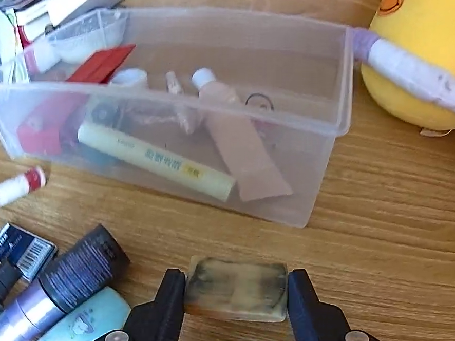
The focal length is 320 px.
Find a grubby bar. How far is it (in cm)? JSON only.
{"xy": [237, 290], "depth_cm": 11.6}
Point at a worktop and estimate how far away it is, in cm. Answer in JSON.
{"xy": [419, 230], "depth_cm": 17.3}
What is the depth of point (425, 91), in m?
0.164
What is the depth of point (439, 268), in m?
0.154
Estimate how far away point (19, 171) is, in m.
0.217
